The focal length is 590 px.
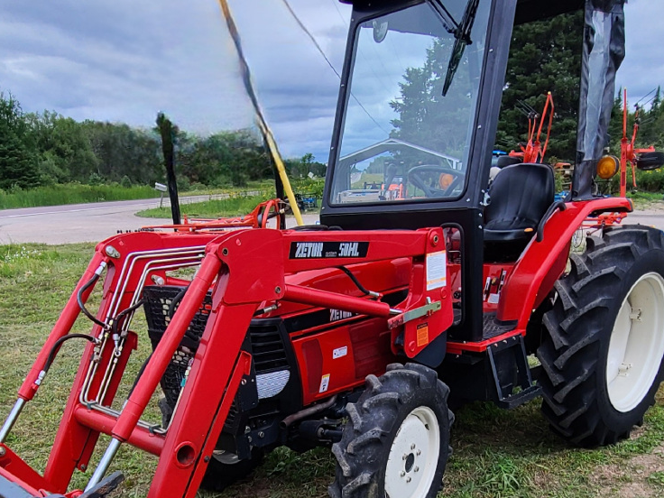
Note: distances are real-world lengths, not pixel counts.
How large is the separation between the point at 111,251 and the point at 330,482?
5.65 feet

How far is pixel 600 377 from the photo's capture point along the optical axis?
342 centimetres

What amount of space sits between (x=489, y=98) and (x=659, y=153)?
1629 millimetres

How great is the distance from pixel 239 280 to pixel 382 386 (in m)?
0.85

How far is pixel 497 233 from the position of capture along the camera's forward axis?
3843 millimetres

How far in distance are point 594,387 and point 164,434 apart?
2.40 meters

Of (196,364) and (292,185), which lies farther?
(292,185)

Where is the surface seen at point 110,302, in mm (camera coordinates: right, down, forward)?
(-1037, 251, 2786)

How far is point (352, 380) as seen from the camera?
10.3 feet

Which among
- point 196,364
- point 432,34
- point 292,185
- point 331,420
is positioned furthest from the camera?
point 292,185

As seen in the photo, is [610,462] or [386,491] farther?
[610,462]

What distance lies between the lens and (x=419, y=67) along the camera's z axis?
3.50 metres

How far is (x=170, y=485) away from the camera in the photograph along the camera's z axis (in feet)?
7.05

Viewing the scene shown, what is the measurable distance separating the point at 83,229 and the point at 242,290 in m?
14.7

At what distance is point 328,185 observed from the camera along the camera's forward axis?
381 centimetres

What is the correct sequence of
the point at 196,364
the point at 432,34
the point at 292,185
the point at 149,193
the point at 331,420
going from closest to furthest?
the point at 196,364, the point at 331,420, the point at 432,34, the point at 292,185, the point at 149,193

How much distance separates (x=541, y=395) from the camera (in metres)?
3.46

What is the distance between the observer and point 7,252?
1041 cm

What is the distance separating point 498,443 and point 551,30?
2.88 m

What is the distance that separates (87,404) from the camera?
262 cm

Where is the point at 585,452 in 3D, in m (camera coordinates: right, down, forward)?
(1.52, 1.21, 3.58)

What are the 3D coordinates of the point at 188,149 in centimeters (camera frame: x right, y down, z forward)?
(-307, -213, 1264)

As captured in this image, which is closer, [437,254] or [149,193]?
[437,254]
